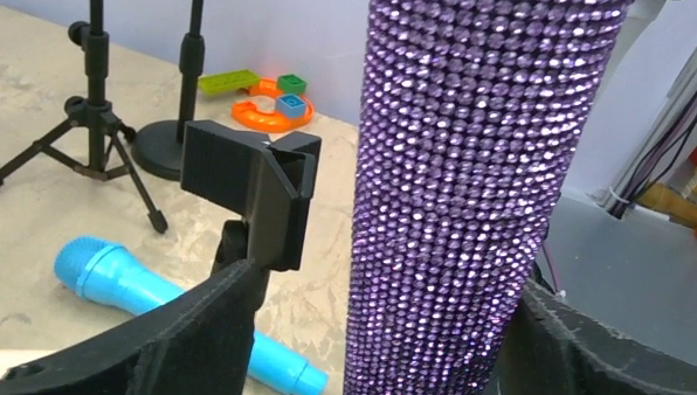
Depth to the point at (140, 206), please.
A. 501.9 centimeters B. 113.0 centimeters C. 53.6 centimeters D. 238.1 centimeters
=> C
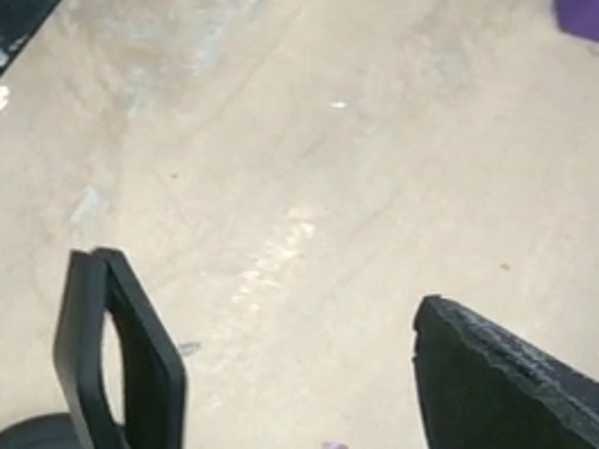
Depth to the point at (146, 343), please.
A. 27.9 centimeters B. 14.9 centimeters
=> B
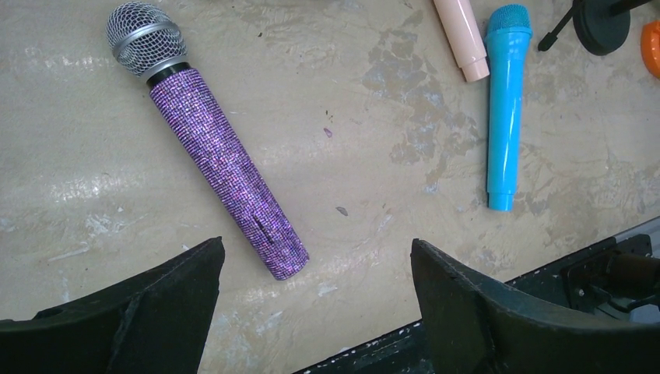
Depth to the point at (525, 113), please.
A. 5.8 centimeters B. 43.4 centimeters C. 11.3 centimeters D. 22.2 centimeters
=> B
